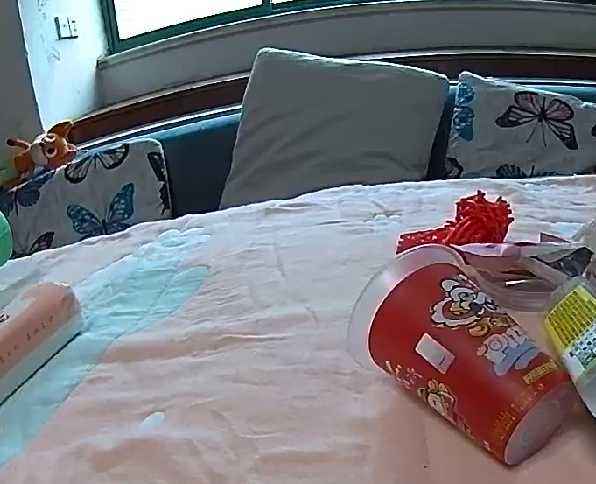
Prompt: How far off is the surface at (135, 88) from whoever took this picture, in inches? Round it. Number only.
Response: 83

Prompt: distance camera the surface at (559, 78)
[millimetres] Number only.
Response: 1600

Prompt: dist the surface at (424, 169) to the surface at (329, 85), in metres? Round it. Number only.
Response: 0.32

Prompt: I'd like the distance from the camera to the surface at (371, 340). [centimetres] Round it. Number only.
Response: 30

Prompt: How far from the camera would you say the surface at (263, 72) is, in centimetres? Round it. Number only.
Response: 139

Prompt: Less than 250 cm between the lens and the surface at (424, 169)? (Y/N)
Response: Y

